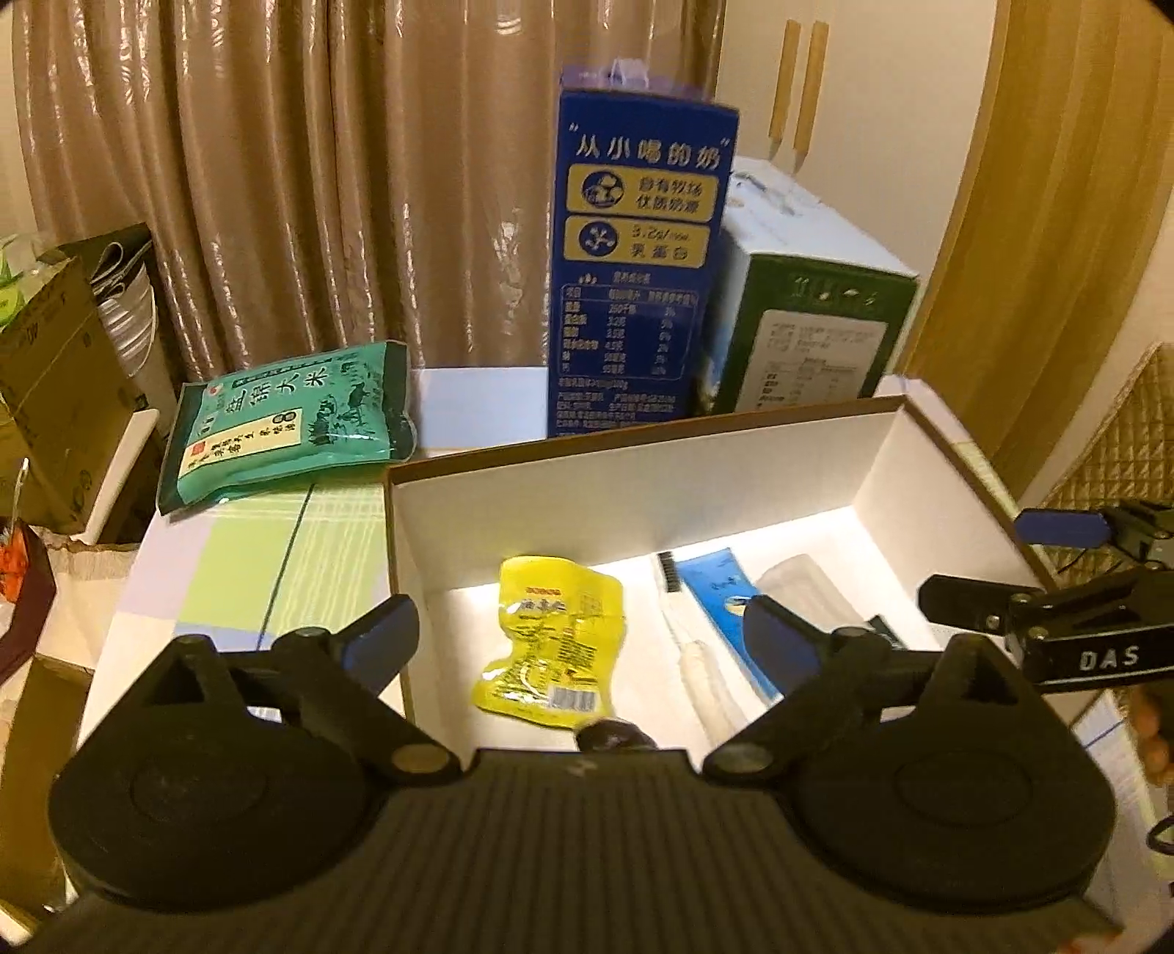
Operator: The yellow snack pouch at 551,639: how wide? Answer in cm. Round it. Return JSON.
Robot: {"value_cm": 7}
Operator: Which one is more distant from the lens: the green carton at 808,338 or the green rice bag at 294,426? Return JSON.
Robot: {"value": "green rice bag"}
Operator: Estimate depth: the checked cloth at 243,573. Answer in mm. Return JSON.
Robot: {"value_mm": 333}
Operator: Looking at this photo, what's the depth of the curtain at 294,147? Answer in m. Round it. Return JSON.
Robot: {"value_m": 0.95}
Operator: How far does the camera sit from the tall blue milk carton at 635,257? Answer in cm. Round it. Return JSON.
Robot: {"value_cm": 28}
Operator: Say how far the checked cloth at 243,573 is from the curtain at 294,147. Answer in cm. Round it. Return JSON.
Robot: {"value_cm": 109}
